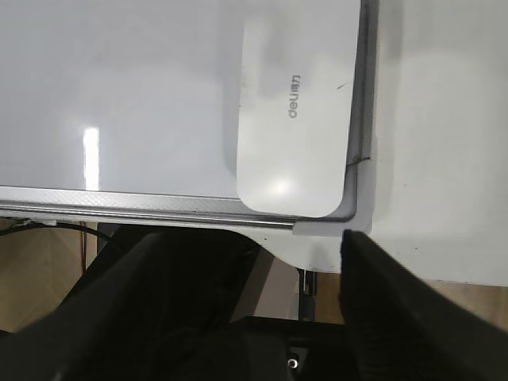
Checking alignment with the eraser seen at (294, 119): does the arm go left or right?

Right

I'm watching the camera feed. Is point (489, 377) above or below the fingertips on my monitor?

Below

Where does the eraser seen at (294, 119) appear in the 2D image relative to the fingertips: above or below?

Above

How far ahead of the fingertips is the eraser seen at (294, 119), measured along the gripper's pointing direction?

Approx. 106 mm

